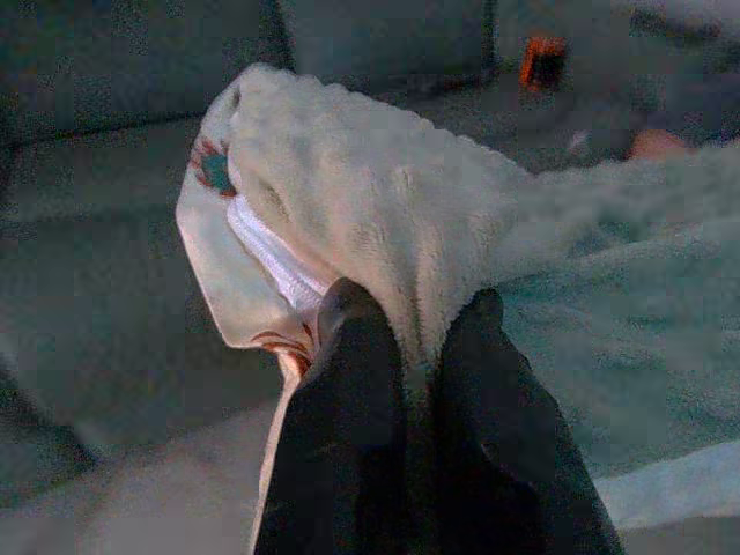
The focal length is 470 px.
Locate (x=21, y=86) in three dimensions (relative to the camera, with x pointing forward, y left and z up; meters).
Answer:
(0.834, 0.630, 0.341)

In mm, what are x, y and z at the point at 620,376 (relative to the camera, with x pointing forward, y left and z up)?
(102, -54, -22)

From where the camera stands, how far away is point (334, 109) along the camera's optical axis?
154 millimetres

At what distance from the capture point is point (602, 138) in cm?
90.7

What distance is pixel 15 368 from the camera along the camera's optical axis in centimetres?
50.1

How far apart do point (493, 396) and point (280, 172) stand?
0.077 metres

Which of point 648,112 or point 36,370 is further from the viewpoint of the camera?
point 648,112

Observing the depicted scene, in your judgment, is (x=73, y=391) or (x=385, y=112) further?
(x=73, y=391)

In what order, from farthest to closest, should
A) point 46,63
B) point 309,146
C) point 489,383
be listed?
point 46,63 > point 309,146 > point 489,383

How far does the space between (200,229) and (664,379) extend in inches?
5.28

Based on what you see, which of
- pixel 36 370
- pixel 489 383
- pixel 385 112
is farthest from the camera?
pixel 36 370

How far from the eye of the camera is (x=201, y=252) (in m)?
0.148

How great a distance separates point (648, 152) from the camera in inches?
30.20

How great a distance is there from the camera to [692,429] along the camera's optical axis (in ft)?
0.323

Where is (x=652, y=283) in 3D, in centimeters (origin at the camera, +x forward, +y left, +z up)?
(11.4, -6.8, -0.2)

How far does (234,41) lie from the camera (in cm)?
93.3

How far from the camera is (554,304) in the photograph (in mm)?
108

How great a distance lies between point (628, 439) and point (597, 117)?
3.450 ft

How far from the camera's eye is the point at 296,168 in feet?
0.377

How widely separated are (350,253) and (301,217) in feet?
0.075

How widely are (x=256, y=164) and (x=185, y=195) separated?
0.158ft

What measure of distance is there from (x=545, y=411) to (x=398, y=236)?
0.038 m

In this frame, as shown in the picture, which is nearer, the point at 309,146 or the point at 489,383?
the point at 489,383
